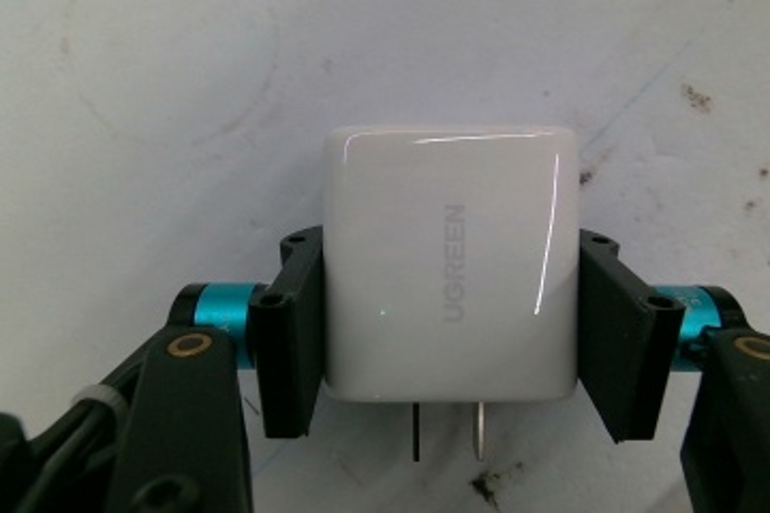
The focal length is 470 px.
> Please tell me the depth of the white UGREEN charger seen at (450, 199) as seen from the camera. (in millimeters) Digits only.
72
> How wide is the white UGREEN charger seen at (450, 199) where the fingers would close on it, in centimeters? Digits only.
4.0
